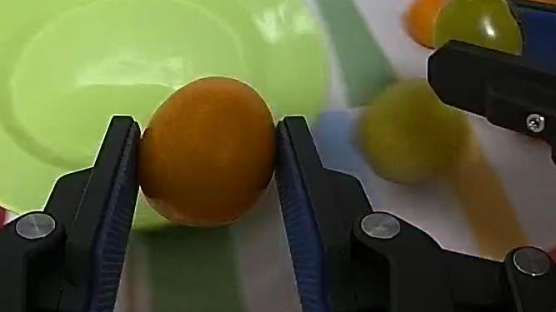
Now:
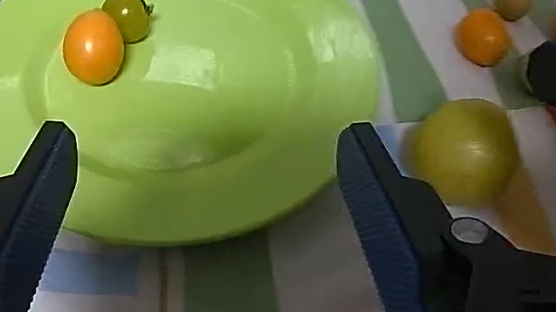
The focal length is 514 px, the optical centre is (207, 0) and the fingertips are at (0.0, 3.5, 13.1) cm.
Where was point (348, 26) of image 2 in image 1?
[298, 19]
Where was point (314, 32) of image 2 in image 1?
[265, 27]
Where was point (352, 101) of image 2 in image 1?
[301, 92]
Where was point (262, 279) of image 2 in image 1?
[224, 261]
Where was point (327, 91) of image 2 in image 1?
[277, 82]
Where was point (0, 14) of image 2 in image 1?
out of view
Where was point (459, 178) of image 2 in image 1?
[406, 157]
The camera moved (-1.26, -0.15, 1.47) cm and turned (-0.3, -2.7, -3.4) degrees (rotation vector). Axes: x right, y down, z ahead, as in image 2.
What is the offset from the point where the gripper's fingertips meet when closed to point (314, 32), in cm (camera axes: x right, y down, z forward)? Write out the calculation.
In image 1: (265, 27)
Lens distortion: small
Corrected for the turn = (265, 27) rotated by (0.3, 2.7, 3.4) degrees = (288, 29)
Shift in x = 288 − 314 = -26 px
Pixels from centre = 288 − 207 = 81 px
Depth = (focal length × move right − pixels from centre × move ahead) ÷ shift = (514 × (-1.26) − 81 × 1.47) ÷ (-26) = (-647.64 − 119.07) ÷ (-26) = -766.71 ÷ (-26) = 29.5 cm
Right of the camera ≈ 6.3 cm
Down from the camera ≈ 1.8 cm
Offset = (right, down, depth) − fingertips = (6.3, 1.8, 29.5) − (0.0, 3.5, 13.1) = (6.3, -1.7, 16.4) cm
Would the fingertips close on that exact spot? no
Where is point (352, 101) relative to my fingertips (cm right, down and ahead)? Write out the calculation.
In image 1: (301, 92)
Lens distortion: too large to triangulate
Depth by eye ≈ 24.1 cm
Right of the camera ≈ 7.1 cm
Down from the camera ≈ 5.0 cm
Offset = (right, down, depth) − fingertips = (7.1, 5.0, 24.1) − (0.0, 3.5, 13.1) = (7.1, 1.5, 11.0) cm
Would the fingertips close on that exact spot? no
